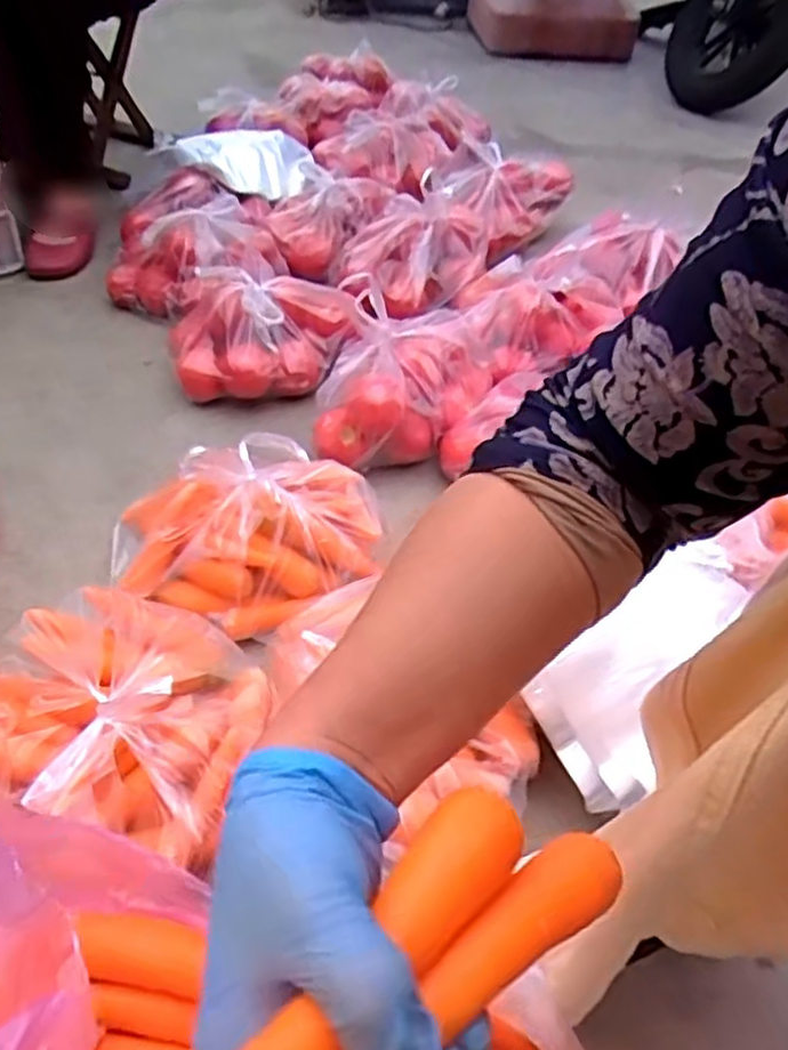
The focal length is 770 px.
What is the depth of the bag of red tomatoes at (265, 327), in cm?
103.4
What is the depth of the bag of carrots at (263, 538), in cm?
76.5
